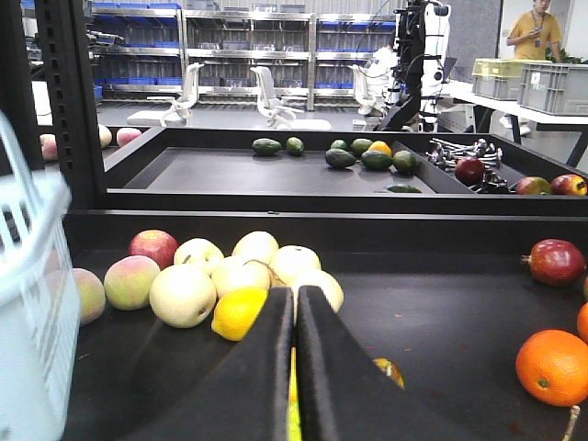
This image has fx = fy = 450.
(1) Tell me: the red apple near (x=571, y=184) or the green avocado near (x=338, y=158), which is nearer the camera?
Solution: the red apple
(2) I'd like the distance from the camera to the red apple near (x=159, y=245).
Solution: about 71.9 centimeters
